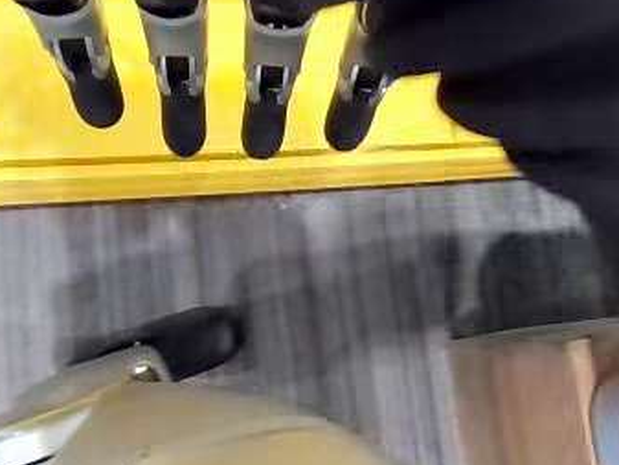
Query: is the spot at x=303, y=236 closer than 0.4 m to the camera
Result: No.
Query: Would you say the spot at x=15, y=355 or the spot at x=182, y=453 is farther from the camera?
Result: The spot at x=15, y=355.
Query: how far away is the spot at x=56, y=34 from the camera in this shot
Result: About 0.16 m.
